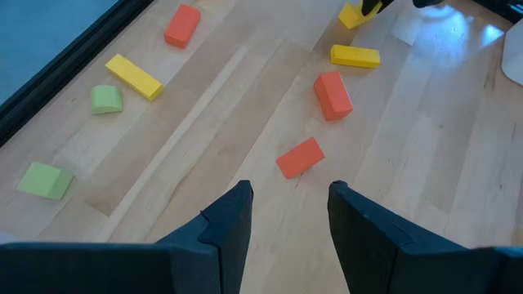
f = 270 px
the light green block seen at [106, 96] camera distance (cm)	32
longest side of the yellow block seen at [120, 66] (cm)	8
